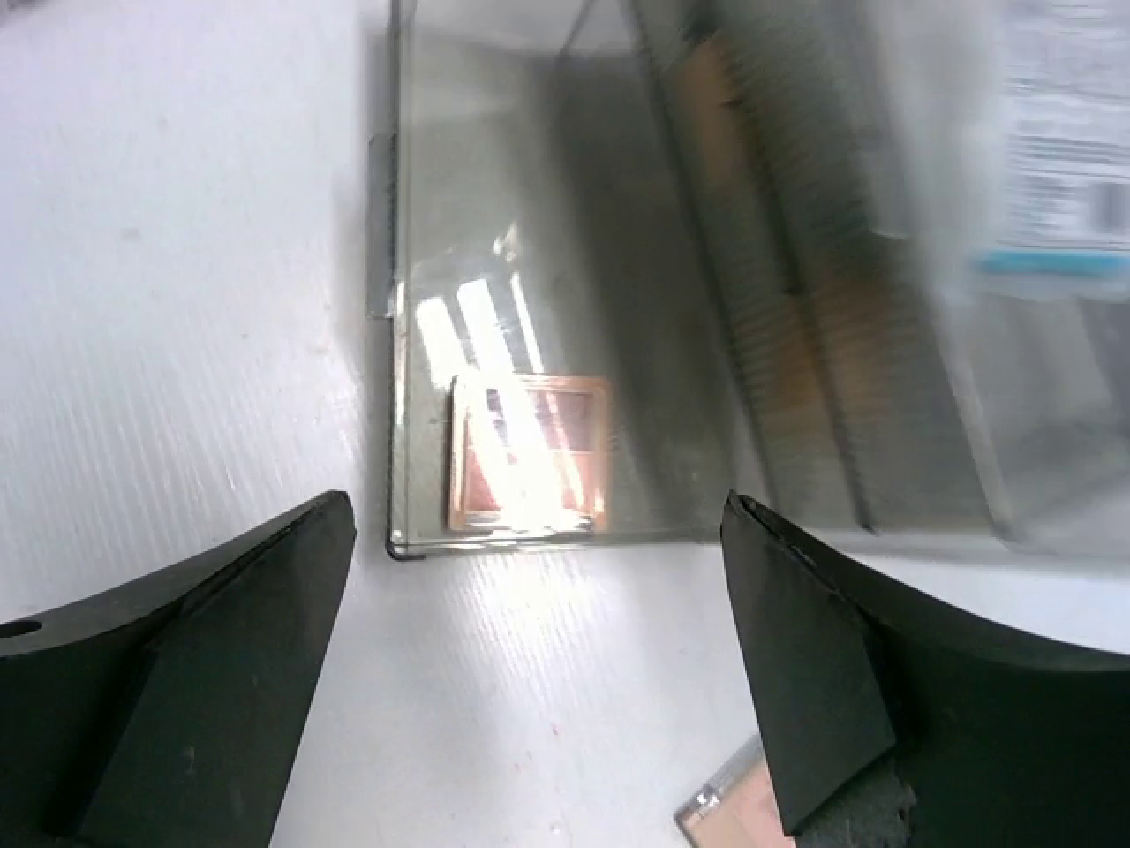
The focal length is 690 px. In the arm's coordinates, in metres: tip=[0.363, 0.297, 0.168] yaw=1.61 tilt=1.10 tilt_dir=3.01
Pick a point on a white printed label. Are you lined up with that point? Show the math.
White printed label: at (1065, 48)
Spot straight below the gripper: (435, 534)
Gap right in the picture ~ 0.134 m
Gap up in the picture ~ 0.124 m
Picture right, in the arm's axes = (cos(yaw), sin(yaw)) = (cos(1.61), sin(1.61)) = (-0.039, 0.999)
Picture up, in the arm's axes = (-sin(yaw), cos(yaw)) = (-0.999, -0.039)
Move = gap right * picture right + gap up * picture up = 0.134 * (-0.039, 0.999) + 0.124 * (-0.999, -0.039) = (-0.129, 0.129) m
Target = tip + move = (0.363, 0.297) + (-0.129, 0.129) = (0.234, 0.426) m
Length of the move = sqrt((-0.129)**2 + 0.129**2) = 0.182 m
Lined up (within 0.02 m)? 0.182 >= 0.02, so no
